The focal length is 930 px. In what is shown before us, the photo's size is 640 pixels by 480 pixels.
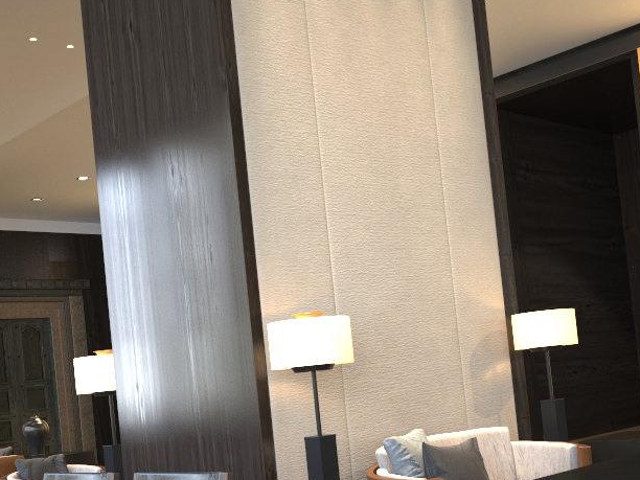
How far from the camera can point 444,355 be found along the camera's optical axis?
523 centimetres

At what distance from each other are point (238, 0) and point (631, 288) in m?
9.61

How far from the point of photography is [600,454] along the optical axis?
5.30 m

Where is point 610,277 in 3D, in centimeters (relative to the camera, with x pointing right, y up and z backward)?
(398, -51, -1250)

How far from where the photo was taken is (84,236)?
1726 cm

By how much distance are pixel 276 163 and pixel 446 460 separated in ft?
5.47

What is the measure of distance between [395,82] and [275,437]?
219 centimetres

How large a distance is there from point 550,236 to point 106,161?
7.58 m

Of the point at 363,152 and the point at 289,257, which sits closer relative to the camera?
the point at 289,257

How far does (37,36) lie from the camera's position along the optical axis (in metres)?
8.22

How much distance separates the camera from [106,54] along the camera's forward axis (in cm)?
532

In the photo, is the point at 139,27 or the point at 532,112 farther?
the point at 532,112

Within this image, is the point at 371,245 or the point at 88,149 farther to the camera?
the point at 88,149

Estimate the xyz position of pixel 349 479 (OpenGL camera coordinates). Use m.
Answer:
(0.15, -1.21, -4.58)

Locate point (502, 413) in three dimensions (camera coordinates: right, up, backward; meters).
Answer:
(1.11, -1.05, -5.50)

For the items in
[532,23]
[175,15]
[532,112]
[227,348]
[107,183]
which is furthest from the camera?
[532,112]

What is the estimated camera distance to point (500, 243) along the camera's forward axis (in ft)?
18.9

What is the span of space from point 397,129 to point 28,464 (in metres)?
3.91

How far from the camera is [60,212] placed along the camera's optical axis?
53.5 feet

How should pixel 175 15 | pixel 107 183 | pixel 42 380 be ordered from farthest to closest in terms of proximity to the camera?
pixel 42 380 > pixel 107 183 > pixel 175 15

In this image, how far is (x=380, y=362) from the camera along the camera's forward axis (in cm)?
487

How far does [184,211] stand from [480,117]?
83.0 inches

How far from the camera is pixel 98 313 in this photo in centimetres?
1716
